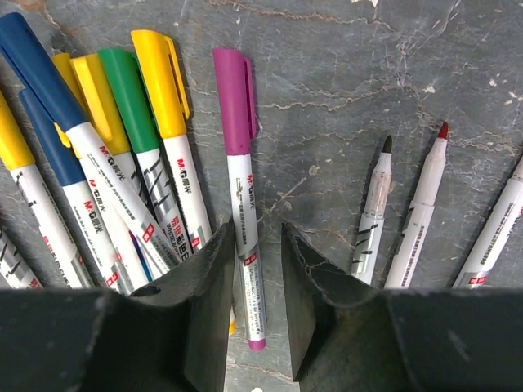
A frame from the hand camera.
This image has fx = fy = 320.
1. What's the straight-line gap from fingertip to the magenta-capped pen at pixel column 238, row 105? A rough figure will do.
58mm
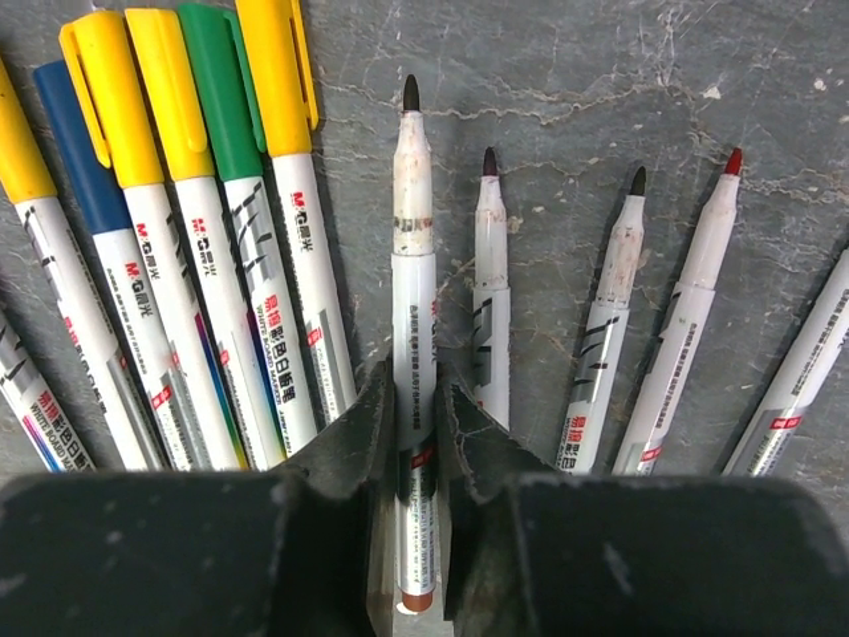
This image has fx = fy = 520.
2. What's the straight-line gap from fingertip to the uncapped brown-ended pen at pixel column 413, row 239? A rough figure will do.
52mm
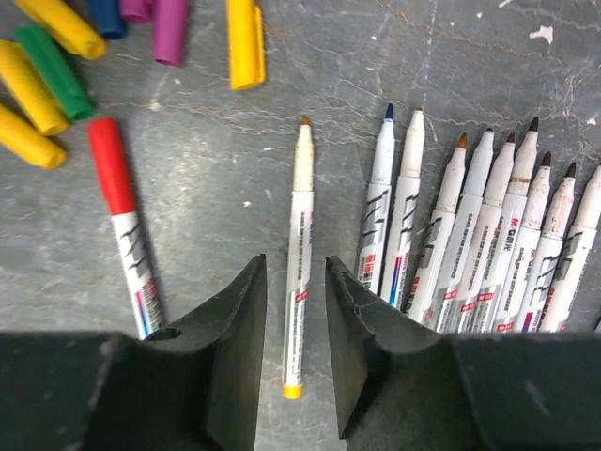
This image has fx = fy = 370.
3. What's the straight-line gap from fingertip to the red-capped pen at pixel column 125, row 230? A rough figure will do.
79mm
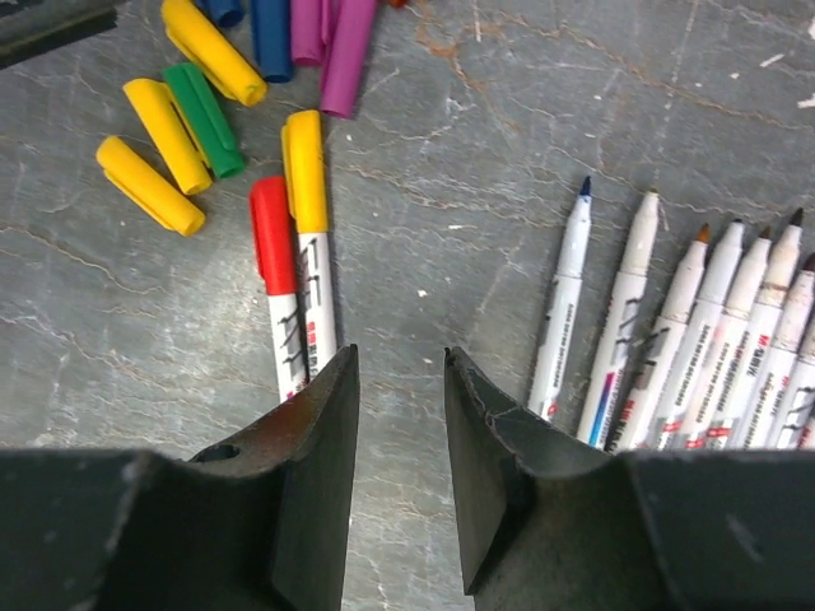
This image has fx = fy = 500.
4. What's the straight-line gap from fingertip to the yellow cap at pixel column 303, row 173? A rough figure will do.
75mm
